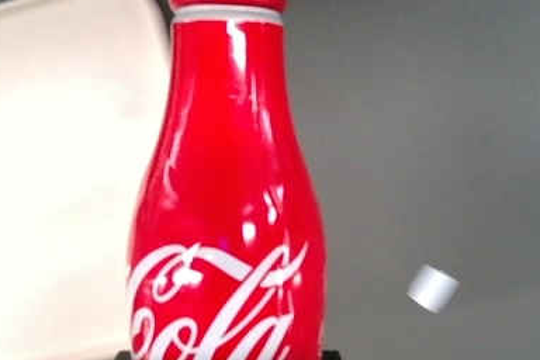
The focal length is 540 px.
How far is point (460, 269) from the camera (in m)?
0.40
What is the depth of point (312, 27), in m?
0.36
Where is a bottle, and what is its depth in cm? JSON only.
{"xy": [225, 281], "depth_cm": 11.3}
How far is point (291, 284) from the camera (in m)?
0.12
